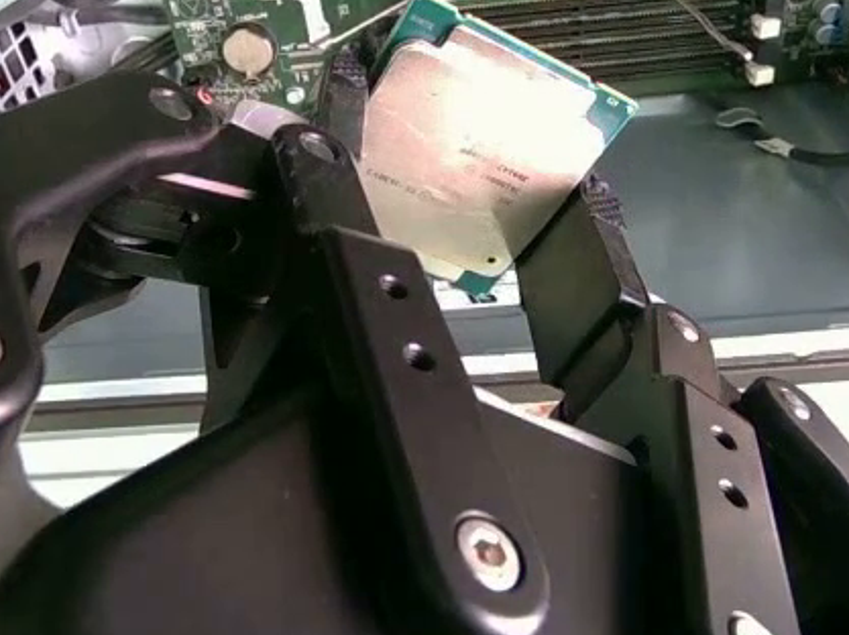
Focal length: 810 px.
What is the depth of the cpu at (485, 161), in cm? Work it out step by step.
Actual size ≈ 4.2 cm
Opposite edges: (368, 97), (563, 204)
Size in the image = √((563 - 368)² + (204 - 97)²) = 222 px
Distance from the camera = focal length × actual size / size in the image = 810 × 4.2 / 222 = 15.3 cm
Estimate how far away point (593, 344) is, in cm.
13.0
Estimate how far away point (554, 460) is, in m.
0.086
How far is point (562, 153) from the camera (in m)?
0.146
